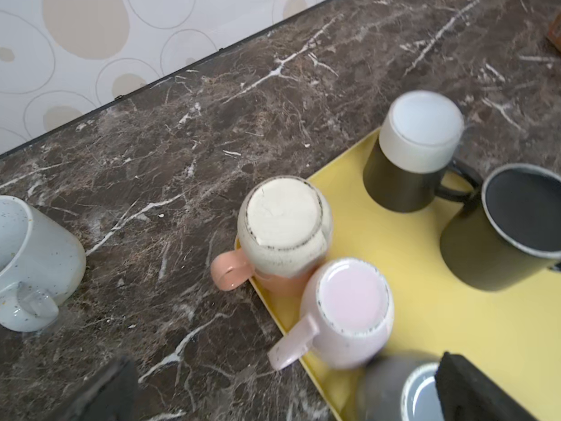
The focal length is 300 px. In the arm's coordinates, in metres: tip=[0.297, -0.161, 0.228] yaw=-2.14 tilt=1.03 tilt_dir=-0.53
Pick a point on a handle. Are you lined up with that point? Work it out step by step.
Handle: at (26, 308)
Going straight down, the gripper lands at: (303, 392)
Gap right in the picture ≈ -0.229 m
Gap up in the picture ≈ 0.058 m
Picture right, in the arm's axes = (cos(yaw), sin(yaw)) = (cos(-2.14), sin(-2.14)) = (-0.539, -0.842)
Picture up, in the arm's axes = (-sin(yaw), cos(yaw)) = (0.842, -0.539)
Move = gap right * picture right + gap up * picture up = -0.229 * (-0.539, -0.842) + 0.058 * (0.842, -0.539) = (0.172, 0.162) m
Goal = tip + move = (0.297, -0.161) + (0.172, 0.162) = (0.469, 0.001) m
Length of the move = sqrt(0.172^2 + 0.162^2) = 0.236 m
Lined up (within 0.02 m)? 0.236 >= 0.02, so no
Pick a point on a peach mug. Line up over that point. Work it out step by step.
Peach mug: at (285, 214)
Going straight down, the gripper lands at: (303, 392)
Gap right in the picture ≈ -0.008 m
Gap up in the picture ≈ 0.121 m
Picture right, in the arm's axes = (cos(yaw), sin(yaw)) = (cos(-2.14), sin(-2.14)) = (-0.539, -0.842)
Picture up, in the arm's axes = (-sin(yaw), cos(yaw)) = (0.842, -0.539)
Move = gap right * picture right + gap up * picture up = -0.008 * (-0.539, -0.842) + 0.121 * (0.842, -0.539) = (0.106, -0.058) m
Goal = tip + move = (0.297, -0.161) + (0.106, -0.058) = (0.403, -0.219) m
Length of the move = sqrt(0.106^2 + (-0.058)^2) = 0.121 m
Lined up already (within 0.02 m)? 0.121 >= 0.02, so no
